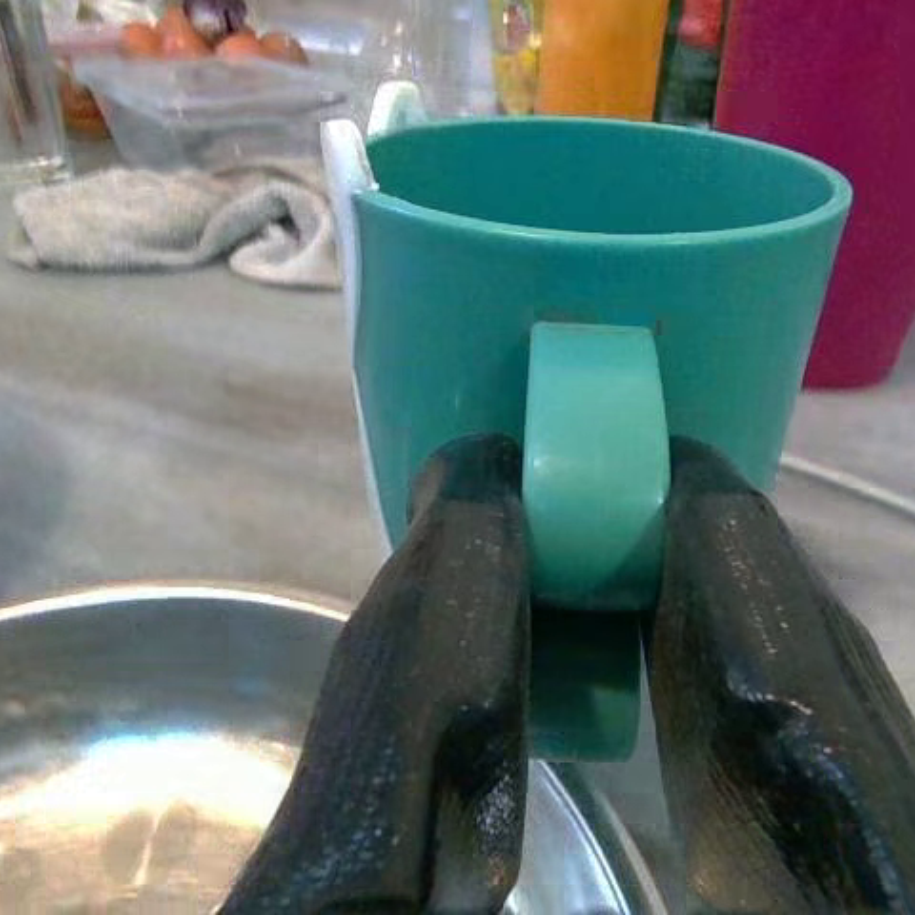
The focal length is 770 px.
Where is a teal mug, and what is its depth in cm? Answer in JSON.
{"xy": [595, 290], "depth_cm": 9.5}
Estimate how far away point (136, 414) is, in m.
0.246
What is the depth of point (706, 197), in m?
0.166
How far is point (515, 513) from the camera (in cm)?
7.5
